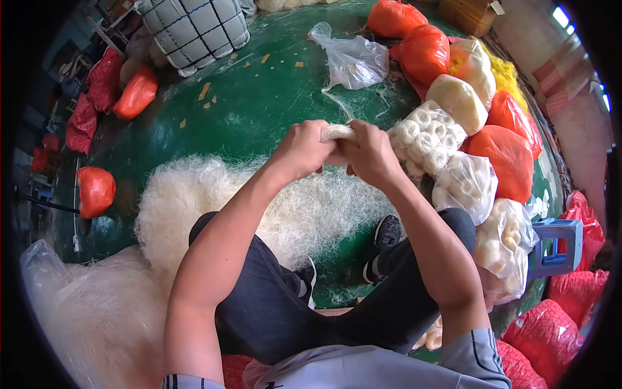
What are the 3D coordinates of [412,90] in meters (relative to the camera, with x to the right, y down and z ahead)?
(0.551, -0.601, 0.926)

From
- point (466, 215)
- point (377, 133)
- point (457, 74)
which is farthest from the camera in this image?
point (457, 74)

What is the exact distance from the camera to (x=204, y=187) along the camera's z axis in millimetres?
635

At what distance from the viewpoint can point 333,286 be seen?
76.8 cm

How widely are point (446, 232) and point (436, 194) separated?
589mm

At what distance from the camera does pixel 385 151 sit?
0.269m

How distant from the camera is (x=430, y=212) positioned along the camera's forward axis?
0.251 meters

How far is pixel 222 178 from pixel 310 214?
14.74 inches

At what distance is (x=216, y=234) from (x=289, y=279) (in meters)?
0.376

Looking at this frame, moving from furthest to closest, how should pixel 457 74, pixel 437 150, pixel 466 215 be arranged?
pixel 457 74 > pixel 437 150 > pixel 466 215

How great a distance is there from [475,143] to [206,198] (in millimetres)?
1266

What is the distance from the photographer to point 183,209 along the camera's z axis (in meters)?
0.588

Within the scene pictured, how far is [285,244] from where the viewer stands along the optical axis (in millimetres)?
730

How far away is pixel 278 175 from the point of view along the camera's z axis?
0.259 m

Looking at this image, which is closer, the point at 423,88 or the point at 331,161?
the point at 331,161

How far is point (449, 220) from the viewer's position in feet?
1.035

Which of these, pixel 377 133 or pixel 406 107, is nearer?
pixel 377 133

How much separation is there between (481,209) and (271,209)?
2.685 feet

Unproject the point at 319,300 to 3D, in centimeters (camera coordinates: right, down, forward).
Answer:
(1.6, 44.5, 75.8)

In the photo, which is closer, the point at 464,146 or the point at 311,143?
the point at 311,143

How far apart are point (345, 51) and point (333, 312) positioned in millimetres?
1303

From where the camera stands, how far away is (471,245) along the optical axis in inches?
11.44

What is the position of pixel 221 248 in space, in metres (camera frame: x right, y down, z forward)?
(-0.121, 0.068, 0.230)
